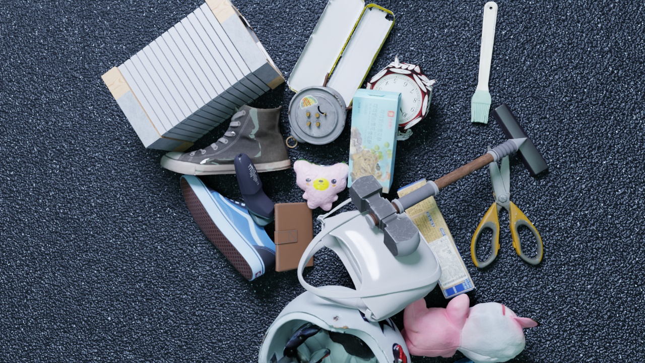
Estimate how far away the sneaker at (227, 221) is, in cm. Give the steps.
Opposite edges: (184, 175), (266, 271)
Physical size parallel to the image plane ≈ 23.7 cm
Size in pixels = √((266 - 184)² + (271 - 175)²) = 126 px
Focal length ≈ 460 px
Depth = focal length · physical size / size in pixels = 460 · 23.7 / 126 = 86.5 cm
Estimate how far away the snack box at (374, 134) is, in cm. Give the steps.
Opposite edges: (393, 92), (383, 192)
Physical size parallel to the image plane ≈ 17.4 cm
Size in pixels = √((393 - 383)² + (192 - 92)²) = 100 px
Depth = focal length · physical size / size in pixels = 460 · 17.4 / 100 = 80.0 cm
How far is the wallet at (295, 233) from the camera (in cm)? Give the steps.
Opposite edges: (292, 202), (292, 269)
Physical size parallel to the image plane ≈ 12.2 cm
Size in pixels = 269 - 202 = 67 px
Depth = focal length · physical size / size in pixels = 460 · 12.2 / 67 = 83.8 cm
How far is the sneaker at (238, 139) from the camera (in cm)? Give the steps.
Opposite edges: (160, 161), (287, 153)
Physical size parallel to the image plane ≈ 23.1 cm
Size in pixels = √((287 - 160)² + (161 - 153)²) = 127 px
Depth = focal length · physical size / size in pixels = 460 · 23.1 / 127 = 83.7 cm
